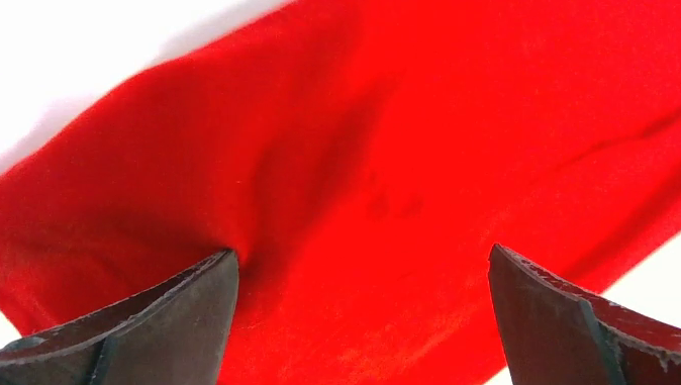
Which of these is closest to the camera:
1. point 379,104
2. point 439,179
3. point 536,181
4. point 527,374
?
point 527,374

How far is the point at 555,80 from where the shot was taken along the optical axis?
6.97 inches

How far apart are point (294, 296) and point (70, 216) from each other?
0.08 m

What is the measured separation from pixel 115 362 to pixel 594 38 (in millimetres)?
199

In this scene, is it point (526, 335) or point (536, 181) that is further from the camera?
point (536, 181)

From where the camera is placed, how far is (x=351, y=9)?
13.4 centimetres

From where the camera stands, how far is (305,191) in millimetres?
152

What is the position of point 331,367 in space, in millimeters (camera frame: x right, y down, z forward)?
(-4, 76, 187)

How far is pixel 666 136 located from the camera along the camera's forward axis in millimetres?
214

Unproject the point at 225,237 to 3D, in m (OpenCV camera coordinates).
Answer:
(-0.038, 0.015, 0.147)

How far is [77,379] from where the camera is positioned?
6.8 cm

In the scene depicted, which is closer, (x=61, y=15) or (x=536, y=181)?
(x=61, y=15)

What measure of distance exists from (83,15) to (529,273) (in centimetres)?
13.1

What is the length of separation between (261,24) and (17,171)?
75mm

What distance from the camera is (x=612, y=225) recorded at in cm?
22.5

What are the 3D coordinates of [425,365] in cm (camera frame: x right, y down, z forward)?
(4.3, 8.6, 21.3)

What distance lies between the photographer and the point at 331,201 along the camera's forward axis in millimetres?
156

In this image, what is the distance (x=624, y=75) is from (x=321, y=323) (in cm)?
17.3

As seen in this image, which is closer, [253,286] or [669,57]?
[253,286]

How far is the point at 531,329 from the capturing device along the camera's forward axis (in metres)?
0.11

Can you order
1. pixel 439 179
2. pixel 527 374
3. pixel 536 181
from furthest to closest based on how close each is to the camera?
1. pixel 536 181
2. pixel 439 179
3. pixel 527 374

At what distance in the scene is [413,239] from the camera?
18.0 centimetres

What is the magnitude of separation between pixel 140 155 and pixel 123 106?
0.045 ft
